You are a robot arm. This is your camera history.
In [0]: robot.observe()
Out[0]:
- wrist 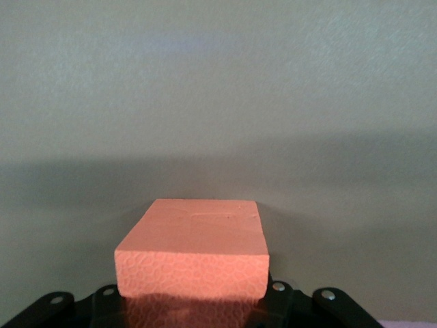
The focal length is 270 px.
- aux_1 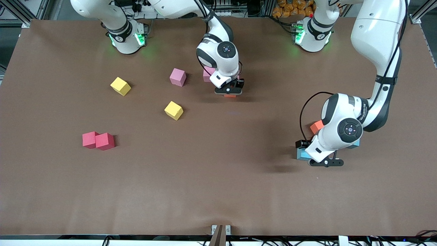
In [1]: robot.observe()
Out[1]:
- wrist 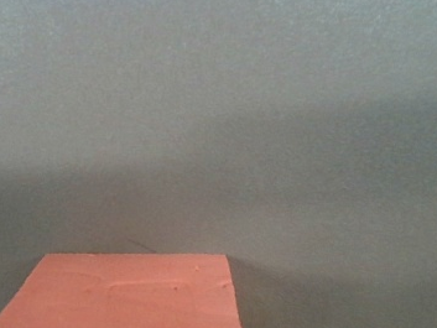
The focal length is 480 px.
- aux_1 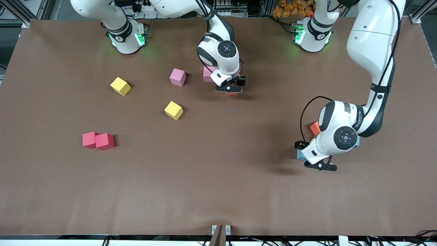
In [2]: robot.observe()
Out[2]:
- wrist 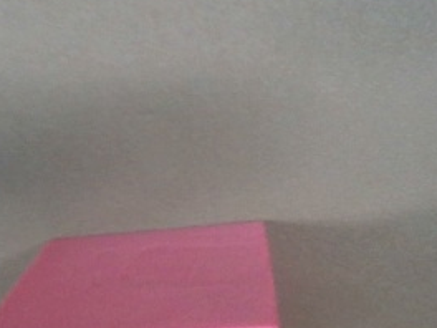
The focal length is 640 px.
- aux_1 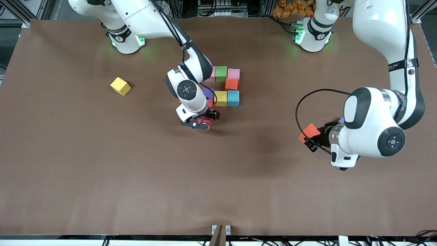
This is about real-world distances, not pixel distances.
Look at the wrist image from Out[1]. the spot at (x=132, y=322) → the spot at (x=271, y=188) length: 2.5 inches
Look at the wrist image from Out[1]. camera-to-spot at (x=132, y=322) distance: 4.4 inches
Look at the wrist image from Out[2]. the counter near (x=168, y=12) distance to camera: 6.4 inches
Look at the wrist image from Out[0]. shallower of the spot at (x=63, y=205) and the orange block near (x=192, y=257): the orange block near (x=192, y=257)
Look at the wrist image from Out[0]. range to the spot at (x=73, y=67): 5.9 inches
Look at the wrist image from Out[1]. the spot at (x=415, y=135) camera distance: 6.0 inches
